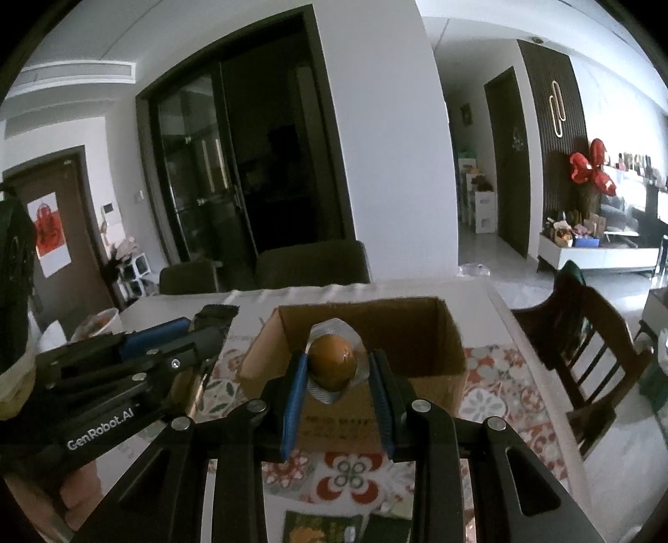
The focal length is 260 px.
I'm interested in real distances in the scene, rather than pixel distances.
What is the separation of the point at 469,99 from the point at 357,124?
3.13 m

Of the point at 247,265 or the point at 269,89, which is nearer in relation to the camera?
the point at 269,89

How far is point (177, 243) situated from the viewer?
181.8 cm

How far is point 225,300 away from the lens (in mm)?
796

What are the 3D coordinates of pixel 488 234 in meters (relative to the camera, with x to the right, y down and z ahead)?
(2.097, -0.742, 3.108)

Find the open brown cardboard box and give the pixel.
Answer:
(368, 334)

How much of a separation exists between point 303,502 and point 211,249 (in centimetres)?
194.6

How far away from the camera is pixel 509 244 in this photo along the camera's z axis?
2.70 metres

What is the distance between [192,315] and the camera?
0.74 metres

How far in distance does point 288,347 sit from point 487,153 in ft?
12.36

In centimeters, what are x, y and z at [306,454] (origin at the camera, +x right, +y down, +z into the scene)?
(-4.3, 22.7, 29.7)

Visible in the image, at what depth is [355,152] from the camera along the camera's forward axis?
124.0cm

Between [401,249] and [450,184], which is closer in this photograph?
[450,184]

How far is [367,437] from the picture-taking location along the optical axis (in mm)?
255

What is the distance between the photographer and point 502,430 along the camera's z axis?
61mm

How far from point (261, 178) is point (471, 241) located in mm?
2664

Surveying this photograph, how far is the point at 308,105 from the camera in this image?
4.203 feet

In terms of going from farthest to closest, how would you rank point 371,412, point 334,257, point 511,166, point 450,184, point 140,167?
point 511,166, point 140,167, point 450,184, point 334,257, point 371,412

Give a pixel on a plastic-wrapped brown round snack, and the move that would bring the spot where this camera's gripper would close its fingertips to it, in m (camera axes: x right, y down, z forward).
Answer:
(333, 361), offset (-0.003, -0.003, -0.016)
